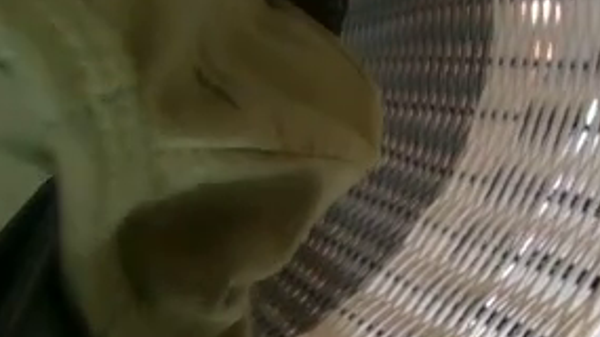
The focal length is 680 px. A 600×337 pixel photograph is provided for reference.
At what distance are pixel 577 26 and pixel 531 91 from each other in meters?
0.045

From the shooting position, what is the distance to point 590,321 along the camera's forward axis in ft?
1.049

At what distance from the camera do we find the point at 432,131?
1.504 feet

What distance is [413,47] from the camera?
1.591ft

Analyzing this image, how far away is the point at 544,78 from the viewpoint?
0.408 m

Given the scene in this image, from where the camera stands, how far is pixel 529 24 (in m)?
0.417

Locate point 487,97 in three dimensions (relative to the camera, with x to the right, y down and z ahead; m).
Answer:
(0.119, -0.044, 0.435)

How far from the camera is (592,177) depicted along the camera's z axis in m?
0.368

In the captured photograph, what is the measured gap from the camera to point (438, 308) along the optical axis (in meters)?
0.386

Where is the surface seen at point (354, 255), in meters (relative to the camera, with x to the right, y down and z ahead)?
(0.036, 0.058, 0.446)

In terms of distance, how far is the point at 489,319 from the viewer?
0.361 meters

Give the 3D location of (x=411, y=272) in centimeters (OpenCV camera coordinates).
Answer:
(6.9, 6.4, 41.6)

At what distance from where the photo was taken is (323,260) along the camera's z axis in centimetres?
45.4
